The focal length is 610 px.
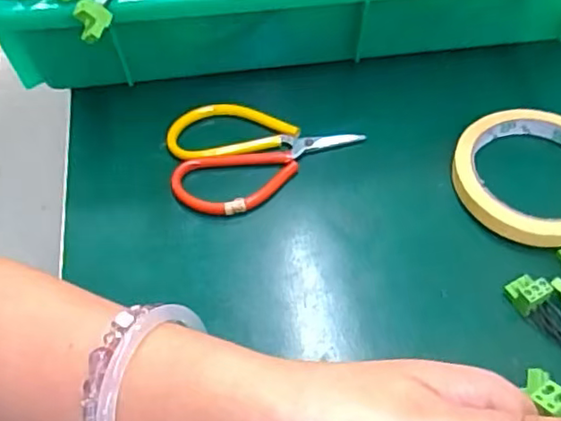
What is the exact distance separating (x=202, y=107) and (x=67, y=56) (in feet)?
0.277

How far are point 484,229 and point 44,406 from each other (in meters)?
0.238

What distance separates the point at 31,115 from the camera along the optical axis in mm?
1552

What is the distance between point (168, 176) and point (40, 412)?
0.158m

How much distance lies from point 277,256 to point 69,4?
17.6 centimetres

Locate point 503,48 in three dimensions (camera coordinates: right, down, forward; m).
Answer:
(0.159, -0.116, 0.423)

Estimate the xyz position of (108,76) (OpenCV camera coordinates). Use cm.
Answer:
(-10.8, -8.5, 39.0)

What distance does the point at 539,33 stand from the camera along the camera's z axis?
413 millimetres

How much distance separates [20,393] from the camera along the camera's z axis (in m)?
0.243

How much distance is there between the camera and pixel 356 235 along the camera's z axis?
1.114ft

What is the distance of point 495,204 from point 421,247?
0.154 feet

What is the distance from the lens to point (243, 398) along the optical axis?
0.192 metres

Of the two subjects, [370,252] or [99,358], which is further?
[370,252]

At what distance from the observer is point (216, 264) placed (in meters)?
0.335

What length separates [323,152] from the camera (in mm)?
369

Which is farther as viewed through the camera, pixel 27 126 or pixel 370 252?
pixel 27 126

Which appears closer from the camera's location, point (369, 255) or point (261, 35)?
point (369, 255)

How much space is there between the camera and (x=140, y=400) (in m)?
0.212

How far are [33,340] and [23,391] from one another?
0.069ft

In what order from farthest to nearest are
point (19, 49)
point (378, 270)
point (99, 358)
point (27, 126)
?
point (27, 126), point (19, 49), point (378, 270), point (99, 358)

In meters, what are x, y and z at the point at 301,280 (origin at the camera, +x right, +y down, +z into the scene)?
(0.011, 0.038, 0.326)

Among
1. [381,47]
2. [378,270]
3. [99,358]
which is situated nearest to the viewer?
[99,358]

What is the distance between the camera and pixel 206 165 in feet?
1.195
